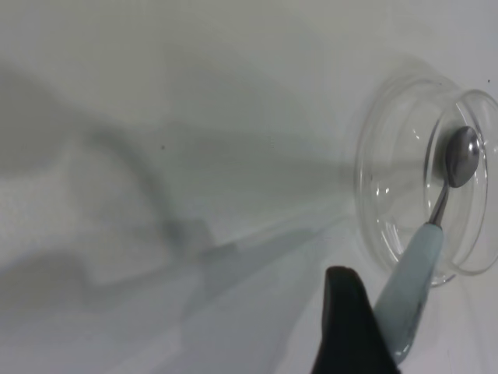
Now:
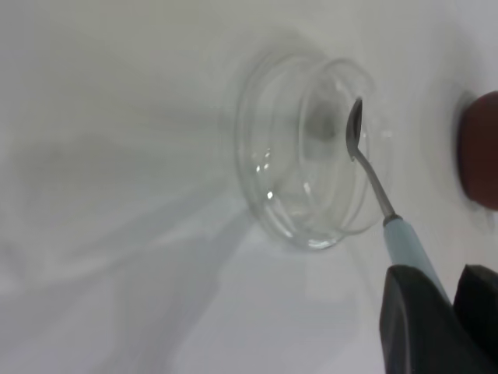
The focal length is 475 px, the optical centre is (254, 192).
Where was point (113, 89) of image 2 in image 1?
[260, 68]
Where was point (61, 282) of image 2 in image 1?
[205, 249]
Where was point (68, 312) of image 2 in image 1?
[209, 279]
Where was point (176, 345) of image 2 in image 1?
[297, 323]
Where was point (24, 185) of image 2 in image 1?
[181, 154]
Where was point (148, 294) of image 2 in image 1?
[276, 270]
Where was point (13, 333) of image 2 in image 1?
[164, 292]
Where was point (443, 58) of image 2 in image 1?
out of view
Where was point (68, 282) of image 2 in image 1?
[211, 250]
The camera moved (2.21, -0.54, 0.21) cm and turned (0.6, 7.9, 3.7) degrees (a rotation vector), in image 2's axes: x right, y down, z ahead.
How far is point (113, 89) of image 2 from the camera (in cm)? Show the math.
In image 1: (260, 68)
Lens distortion: small
Without the rotation = (260, 68) rotated by (-0.6, -7.9, -3.7) degrees = (186, 74)
Shift in x = 186 - 113 = 73 px
Pixels from centre = 186 - 254 = -68 px
Depth = (focal length × move right - pixels from centre × move ahead) / shift = (475 × 2.21 - (-68) × 0.21) / 73 = (1049.75 - (-14.28)) / 73 = 1064.03 / 73 = 14.6 cm
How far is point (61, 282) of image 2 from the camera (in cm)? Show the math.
In image 1: (205, 249)
Lens distortion: small
Without the rotation = (205, 249) rotated by (-0.6, -7.9, -3.7) degrees = (141, 261)
Shift in x = 141 - 61 = 80 px
Pixels from centre = 141 - 254 = -113 px
Depth = (focal length × move right - pixels from centre × move ahead) / shift = (475 × 2.21 - (-113) × 0.21) / 80 = (1049.75 - (-23.73)) / 80 = 1073.48 / 80 = 13.4 cm
